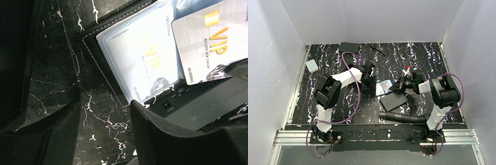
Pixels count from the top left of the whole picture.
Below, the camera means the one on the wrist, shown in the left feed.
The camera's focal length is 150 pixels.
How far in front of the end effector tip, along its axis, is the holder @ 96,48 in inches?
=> About 0.4 inches, forward only.
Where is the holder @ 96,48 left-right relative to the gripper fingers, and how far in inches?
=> Roughly 0.2 inches to the left for the holder @ 96,48.
